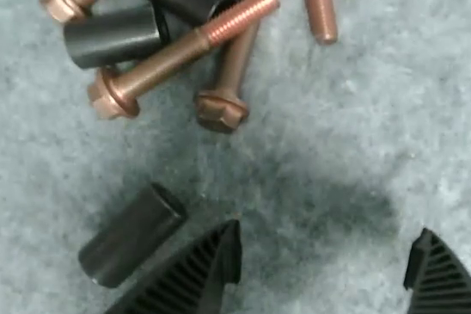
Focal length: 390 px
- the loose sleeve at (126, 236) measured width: 17 millimeters
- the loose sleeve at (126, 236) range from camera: 127 millimeters
